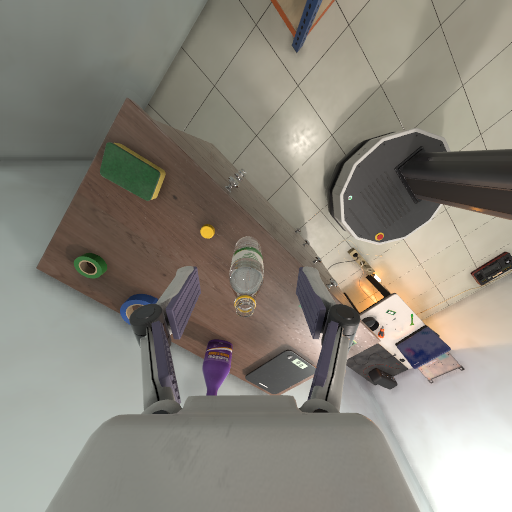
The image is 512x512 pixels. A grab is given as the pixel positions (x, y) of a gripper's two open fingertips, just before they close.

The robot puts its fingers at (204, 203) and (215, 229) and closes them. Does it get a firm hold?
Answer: No

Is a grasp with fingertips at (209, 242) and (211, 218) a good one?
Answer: Yes

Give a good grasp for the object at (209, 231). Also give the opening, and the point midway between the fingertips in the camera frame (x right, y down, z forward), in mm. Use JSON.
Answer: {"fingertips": [[197, 223], [218, 237]], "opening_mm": 54, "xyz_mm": [-111, -58, 426]}

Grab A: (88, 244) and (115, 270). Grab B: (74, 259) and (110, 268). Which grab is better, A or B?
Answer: B

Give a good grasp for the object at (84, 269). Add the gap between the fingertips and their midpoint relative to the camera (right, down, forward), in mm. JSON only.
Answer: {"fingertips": [[78, 251], [106, 276]], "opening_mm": 84, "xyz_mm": [-406, 21, 461]}

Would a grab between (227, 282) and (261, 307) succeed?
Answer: Yes

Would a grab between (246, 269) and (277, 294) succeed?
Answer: No

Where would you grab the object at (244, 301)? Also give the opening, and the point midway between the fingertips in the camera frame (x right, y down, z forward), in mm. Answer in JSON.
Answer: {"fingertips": [[228, 294], [262, 296]], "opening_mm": 53, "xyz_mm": [-16, 62, 287]}

